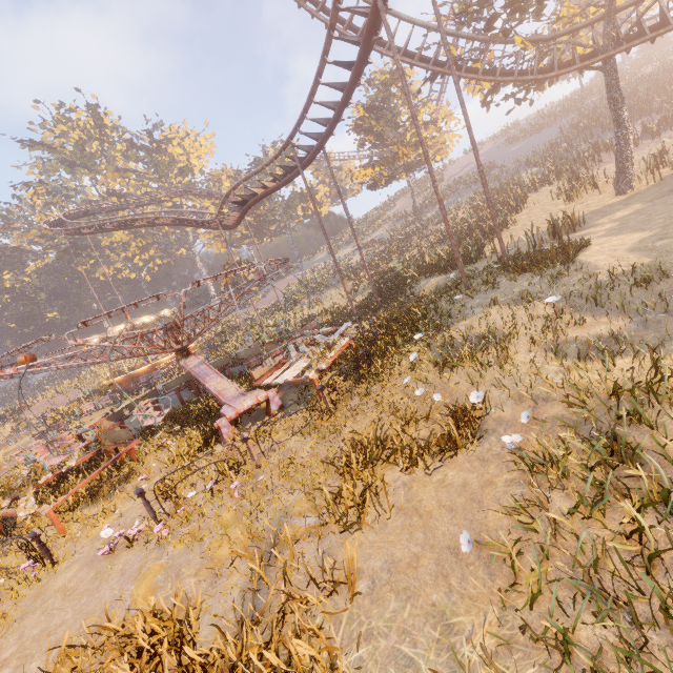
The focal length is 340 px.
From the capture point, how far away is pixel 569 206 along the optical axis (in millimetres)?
20156

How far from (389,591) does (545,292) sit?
28.1 feet

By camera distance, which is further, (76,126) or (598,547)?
(76,126)

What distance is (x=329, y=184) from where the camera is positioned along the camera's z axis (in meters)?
62.3

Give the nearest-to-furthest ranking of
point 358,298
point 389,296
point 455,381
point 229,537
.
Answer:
point 229,537 < point 455,381 < point 389,296 < point 358,298

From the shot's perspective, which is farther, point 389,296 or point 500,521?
point 389,296

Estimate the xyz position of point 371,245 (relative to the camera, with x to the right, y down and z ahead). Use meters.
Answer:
(4.77, -12.32, 45.56)

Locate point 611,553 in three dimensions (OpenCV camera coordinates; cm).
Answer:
(215, 170, 263)

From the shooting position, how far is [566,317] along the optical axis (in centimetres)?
744

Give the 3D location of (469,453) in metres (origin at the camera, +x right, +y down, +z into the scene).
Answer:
(2.04, 1.80, 5.17)

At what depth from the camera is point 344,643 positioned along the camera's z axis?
310cm

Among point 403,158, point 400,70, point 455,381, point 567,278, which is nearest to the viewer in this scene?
point 455,381

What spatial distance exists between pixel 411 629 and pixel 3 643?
585cm

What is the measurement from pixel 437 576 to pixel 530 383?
132 inches

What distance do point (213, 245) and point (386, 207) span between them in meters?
32.7

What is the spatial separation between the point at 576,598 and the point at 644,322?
5976 mm

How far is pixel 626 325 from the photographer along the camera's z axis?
6.49 m

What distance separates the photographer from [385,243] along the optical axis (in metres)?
40.0

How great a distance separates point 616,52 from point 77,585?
26.4m

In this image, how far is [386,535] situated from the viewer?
13.3ft

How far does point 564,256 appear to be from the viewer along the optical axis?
10.2 meters

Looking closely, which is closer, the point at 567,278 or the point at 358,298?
the point at 567,278

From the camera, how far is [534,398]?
5.27 metres
